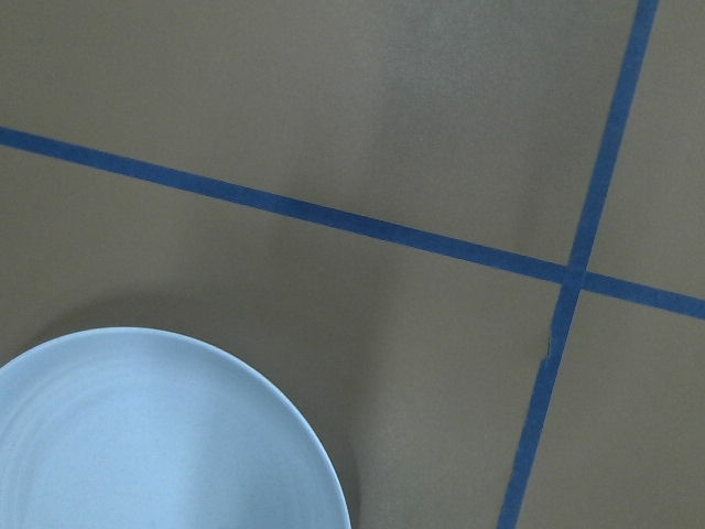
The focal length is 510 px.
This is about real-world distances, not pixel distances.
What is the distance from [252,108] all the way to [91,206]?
103mm

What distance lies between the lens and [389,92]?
0.267 meters

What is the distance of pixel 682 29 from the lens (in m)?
0.257

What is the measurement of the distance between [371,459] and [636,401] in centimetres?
14.1

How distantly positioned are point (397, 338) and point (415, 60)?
0.481 feet

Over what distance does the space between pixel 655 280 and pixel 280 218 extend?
0.198m

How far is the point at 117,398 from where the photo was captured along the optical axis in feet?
0.892

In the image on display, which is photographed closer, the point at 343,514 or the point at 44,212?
the point at 343,514

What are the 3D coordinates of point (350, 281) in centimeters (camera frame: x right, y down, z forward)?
(-0.2, 1.0, 27.1)

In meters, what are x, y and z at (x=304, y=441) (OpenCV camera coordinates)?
(-0.025, 0.089, 0.255)

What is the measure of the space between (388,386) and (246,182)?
133mm

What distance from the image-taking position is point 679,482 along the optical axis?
0.866 ft

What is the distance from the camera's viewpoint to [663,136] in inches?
10.21

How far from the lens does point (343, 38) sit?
0.268 metres

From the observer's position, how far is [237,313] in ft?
0.904

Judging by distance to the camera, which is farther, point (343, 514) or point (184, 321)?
point (184, 321)

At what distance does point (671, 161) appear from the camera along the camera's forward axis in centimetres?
25.9

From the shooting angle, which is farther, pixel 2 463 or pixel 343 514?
pixel 2 463

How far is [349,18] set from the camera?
26.8 centimetres

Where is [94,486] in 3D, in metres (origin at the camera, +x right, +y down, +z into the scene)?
(-0.141, 0.122, 0.276)

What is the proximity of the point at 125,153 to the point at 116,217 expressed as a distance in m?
0.035
